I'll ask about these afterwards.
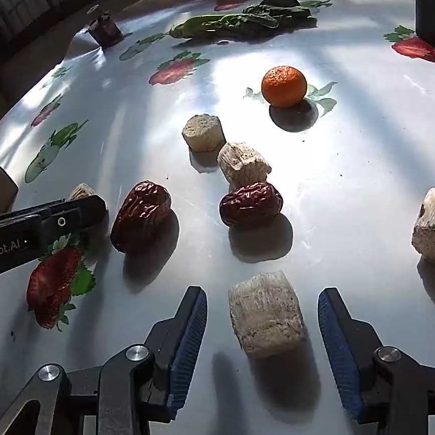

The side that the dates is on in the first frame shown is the left.
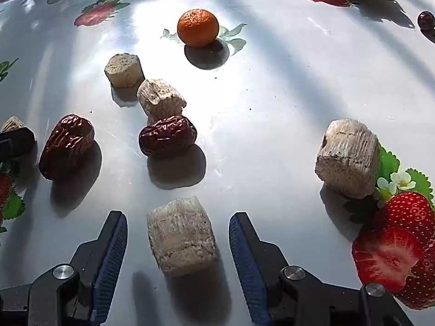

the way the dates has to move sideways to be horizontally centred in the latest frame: right.
